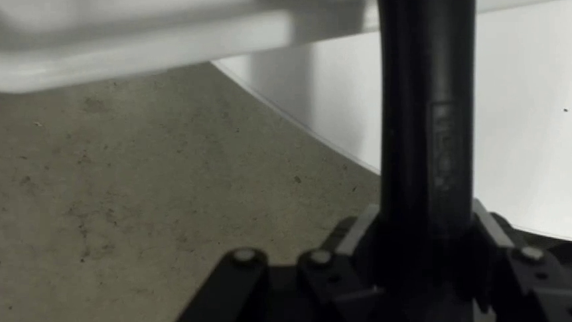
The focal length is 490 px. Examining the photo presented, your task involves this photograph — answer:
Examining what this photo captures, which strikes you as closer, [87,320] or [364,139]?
[364,139]

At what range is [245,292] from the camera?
110mm

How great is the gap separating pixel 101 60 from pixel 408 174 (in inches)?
3.96

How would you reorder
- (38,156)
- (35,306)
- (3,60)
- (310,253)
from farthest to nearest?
(35,306), (38,156), (3,60), (310,253)

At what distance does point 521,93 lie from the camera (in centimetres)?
22.2

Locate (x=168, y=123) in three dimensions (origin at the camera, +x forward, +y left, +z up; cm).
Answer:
(92.2, 21.4, 6.9)

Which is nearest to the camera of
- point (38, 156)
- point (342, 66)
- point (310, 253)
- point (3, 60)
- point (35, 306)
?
point (310, 253)

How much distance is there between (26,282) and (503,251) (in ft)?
3.40

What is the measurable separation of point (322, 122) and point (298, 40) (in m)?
0.05

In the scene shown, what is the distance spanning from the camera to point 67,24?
0.583 feet

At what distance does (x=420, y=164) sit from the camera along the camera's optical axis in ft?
0.43

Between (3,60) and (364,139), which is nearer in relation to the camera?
(3,60)

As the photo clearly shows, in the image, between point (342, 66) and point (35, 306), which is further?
point (35, 306)

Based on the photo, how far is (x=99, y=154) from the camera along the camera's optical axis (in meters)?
0.92

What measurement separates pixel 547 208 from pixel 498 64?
8.4 centimetres

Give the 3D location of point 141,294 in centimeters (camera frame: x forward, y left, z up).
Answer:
(101.6, 29.4, -27.3)

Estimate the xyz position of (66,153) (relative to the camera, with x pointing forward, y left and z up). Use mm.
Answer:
(911, 390, 12)

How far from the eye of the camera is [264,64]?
20.1cm

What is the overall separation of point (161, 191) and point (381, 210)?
854mm

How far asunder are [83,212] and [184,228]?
0.18m

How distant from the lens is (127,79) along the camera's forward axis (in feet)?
2.91

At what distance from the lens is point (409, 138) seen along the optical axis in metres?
0.13

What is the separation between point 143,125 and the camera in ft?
3.00
